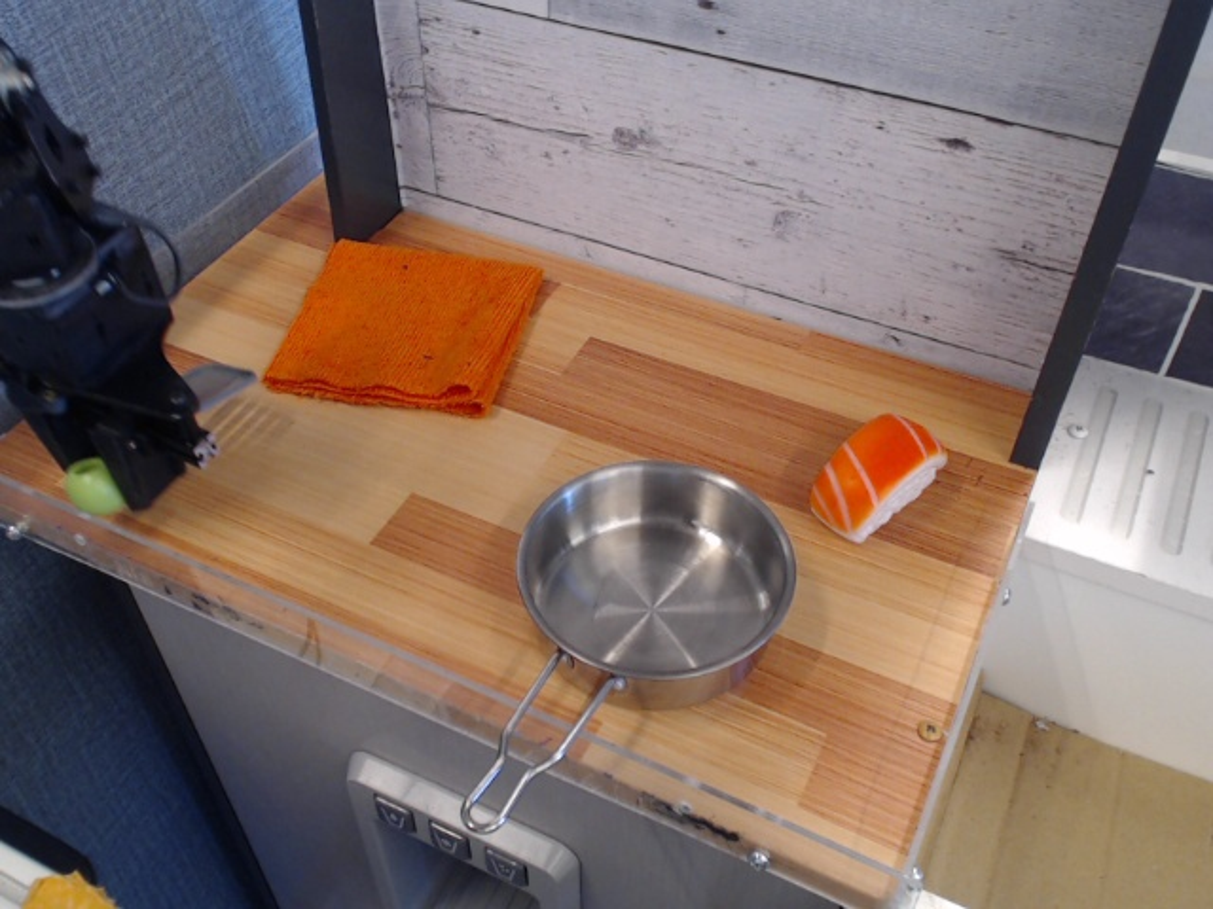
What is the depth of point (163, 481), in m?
0.45
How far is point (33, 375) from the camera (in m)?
0.42
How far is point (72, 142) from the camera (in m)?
0.36
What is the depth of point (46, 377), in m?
0.40
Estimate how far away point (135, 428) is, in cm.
40.5
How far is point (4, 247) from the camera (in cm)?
35.2
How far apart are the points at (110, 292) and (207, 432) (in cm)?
5.7
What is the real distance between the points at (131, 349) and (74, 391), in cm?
2.4
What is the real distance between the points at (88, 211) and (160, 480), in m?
0.11
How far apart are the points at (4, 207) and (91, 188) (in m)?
0.04
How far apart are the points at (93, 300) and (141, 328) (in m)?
0.03
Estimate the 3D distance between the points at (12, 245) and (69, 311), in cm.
3.0
